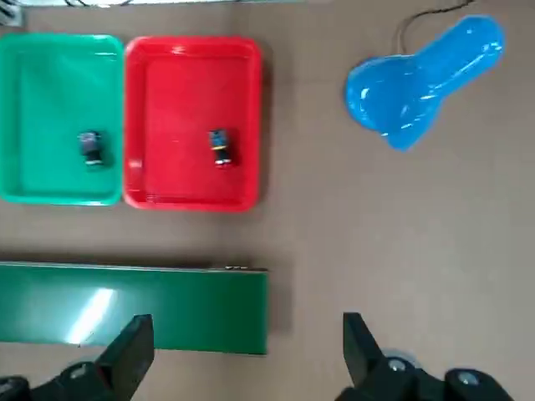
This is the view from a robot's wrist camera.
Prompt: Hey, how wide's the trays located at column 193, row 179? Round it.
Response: roughly 26 centimetres

